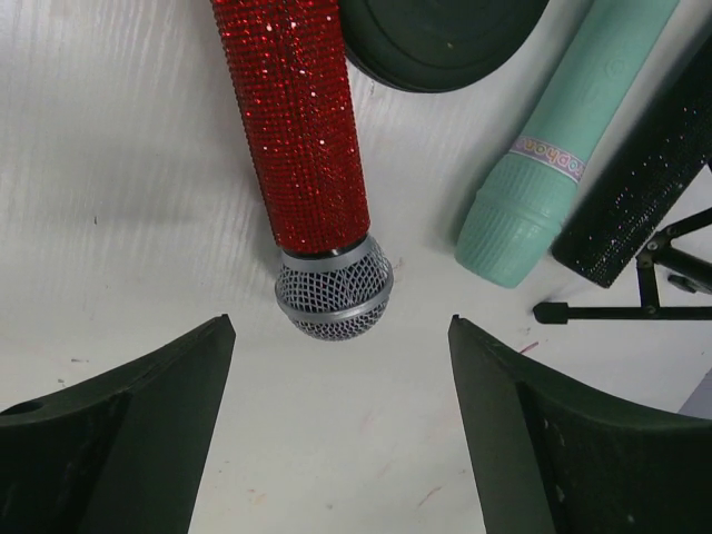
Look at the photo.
* **the glittery red handle @ column 283, row 45 vs the tripod stand @ column 693, row 272 closer to fingers:** The glittery red handle.
